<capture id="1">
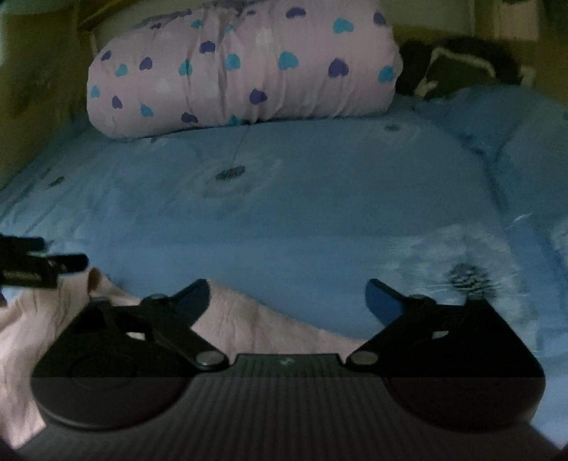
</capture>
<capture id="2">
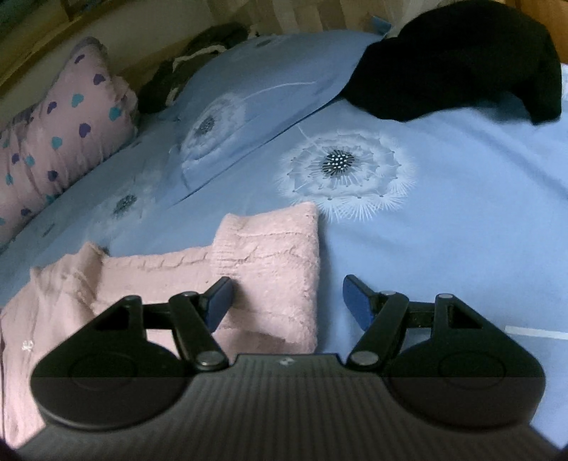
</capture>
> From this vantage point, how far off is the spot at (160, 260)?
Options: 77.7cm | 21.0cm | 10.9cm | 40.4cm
21.0cm
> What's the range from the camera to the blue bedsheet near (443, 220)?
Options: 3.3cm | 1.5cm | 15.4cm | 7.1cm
15.4cm
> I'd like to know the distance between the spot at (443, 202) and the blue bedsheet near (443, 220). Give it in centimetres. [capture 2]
1.7cm
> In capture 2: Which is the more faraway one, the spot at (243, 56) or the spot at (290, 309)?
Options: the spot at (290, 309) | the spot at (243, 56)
the spot at (243, 56)
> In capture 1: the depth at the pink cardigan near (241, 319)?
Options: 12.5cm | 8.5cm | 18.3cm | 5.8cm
18.3cm
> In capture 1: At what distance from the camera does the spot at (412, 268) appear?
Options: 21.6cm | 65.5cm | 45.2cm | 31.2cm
21.6cm
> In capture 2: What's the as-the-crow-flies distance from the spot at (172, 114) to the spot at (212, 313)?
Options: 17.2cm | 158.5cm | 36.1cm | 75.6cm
75.6cm
